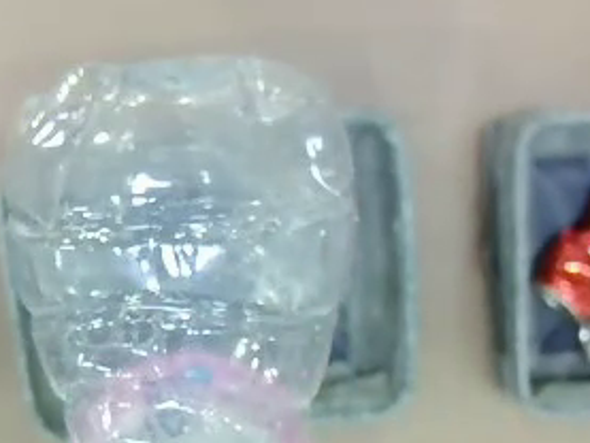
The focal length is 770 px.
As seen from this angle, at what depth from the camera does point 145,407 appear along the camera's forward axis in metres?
0.096

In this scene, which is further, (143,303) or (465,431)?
(465,431)

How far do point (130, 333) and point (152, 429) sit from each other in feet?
0.045

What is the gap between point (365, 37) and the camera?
0.610m

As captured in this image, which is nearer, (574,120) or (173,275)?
(173,275)

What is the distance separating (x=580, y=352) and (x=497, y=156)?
7.21 inches

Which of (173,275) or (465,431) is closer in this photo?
(173,275)

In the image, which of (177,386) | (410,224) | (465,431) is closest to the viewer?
(177,386)

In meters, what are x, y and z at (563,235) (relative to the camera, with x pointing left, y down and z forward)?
(-0.216, 0.005, 0.606)

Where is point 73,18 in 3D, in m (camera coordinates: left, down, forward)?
(0.169, -0.166, 0.593)

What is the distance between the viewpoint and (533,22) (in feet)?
2.025

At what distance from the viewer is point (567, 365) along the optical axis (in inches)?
24.81

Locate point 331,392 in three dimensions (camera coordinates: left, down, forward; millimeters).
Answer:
(-29, 129, 587)

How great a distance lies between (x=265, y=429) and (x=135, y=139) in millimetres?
44

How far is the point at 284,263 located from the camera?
106mm

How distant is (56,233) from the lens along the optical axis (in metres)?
0.107

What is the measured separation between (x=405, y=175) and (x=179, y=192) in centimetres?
44.3

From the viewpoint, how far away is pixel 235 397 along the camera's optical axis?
3.85 inches

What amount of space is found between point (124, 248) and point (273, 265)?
0.066ft

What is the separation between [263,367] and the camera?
0.102 m

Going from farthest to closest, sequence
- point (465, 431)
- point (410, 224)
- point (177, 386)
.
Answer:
1. point (465, 431)
2. point (410, 224)
3. point (177, 386)

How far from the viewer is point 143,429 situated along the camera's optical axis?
95 mm
